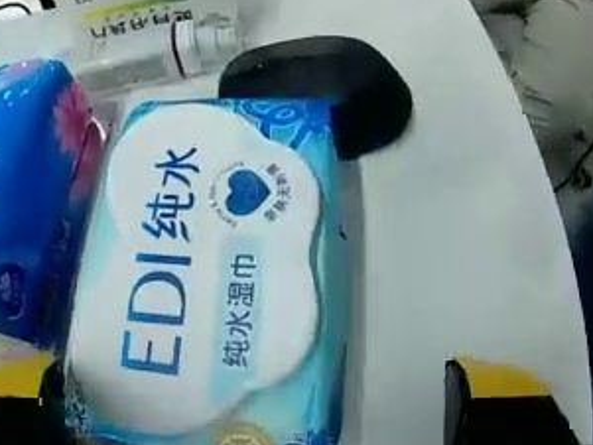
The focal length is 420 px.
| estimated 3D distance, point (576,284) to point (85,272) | 8.6 inches. |
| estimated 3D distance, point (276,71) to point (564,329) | 7.5 inches. |
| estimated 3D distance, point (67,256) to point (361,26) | 9.0 inches. |
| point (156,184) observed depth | 5.1 inches. |
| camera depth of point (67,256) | 7.1 inches. |
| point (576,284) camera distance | 6.9 inches. |
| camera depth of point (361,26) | 10.0 inches. |
